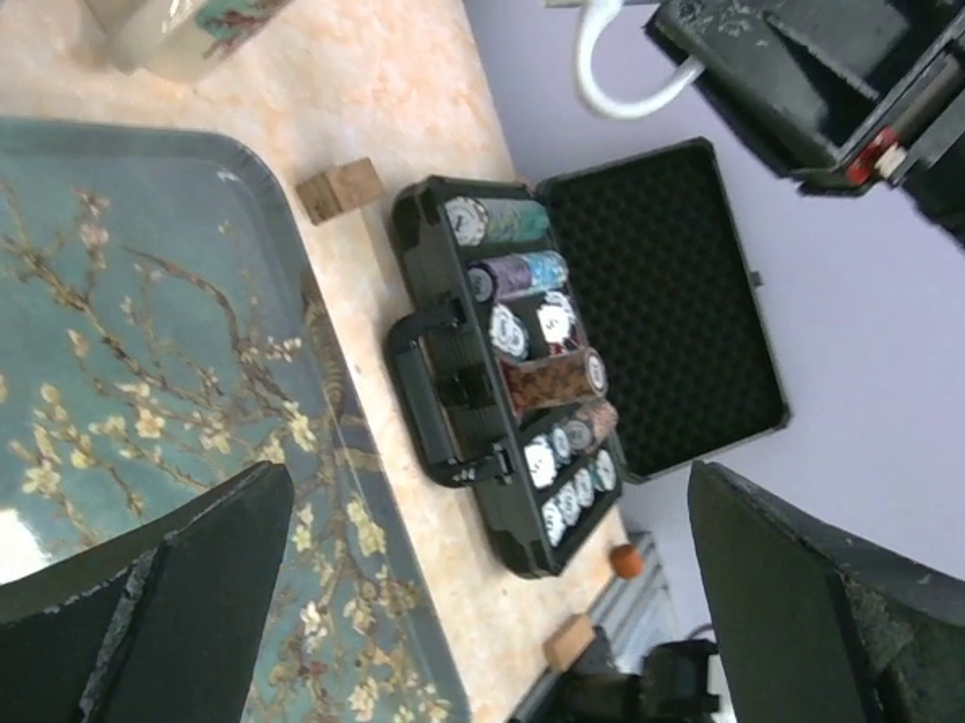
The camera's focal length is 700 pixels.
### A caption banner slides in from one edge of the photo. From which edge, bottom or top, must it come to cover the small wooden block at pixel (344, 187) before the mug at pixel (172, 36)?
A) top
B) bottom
B

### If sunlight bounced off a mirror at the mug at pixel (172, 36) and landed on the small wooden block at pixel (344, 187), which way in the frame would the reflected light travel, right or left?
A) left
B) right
B

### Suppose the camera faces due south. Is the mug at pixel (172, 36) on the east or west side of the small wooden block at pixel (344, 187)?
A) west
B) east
B

